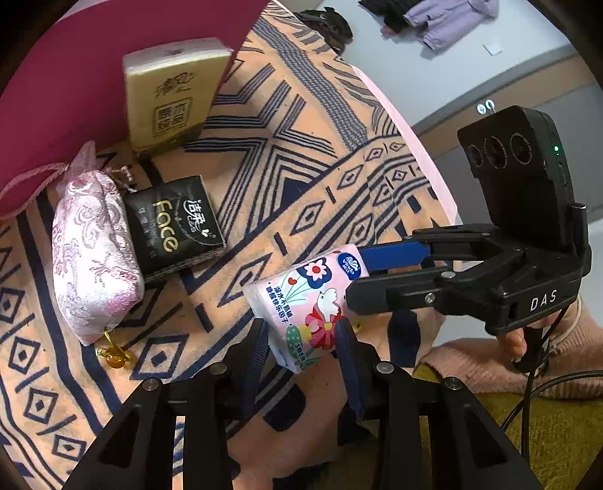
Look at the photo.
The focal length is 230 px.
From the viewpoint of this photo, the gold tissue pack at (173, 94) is 77 mm away.
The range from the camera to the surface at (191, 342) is 111 mm.
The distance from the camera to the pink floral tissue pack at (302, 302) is 119 mm.
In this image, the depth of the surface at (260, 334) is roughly 102 mm.
